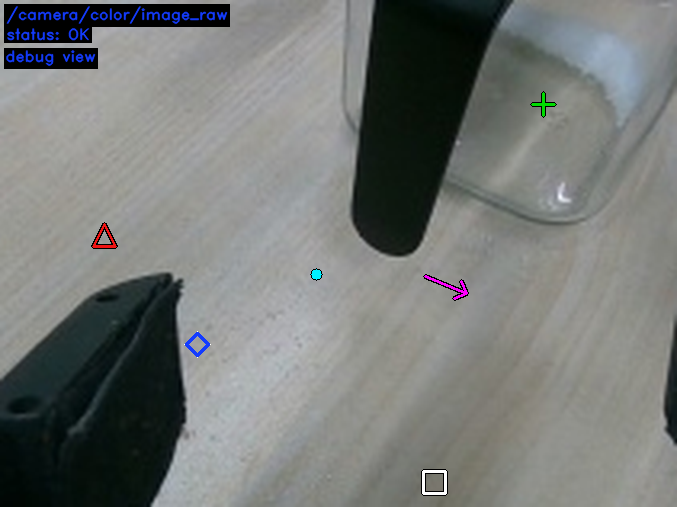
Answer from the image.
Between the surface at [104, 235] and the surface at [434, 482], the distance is 92 millimeters.
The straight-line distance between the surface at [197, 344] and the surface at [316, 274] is 31 millimeters.
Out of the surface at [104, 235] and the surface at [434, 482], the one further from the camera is the surface at [104, 235].
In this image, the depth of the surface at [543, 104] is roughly 141 millimeters.
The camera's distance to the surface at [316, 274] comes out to 159 millimeters.
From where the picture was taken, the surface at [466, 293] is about 158 millimeters away.
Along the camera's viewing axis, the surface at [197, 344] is 148 millimeters out.
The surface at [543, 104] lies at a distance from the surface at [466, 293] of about 45 millimeters.
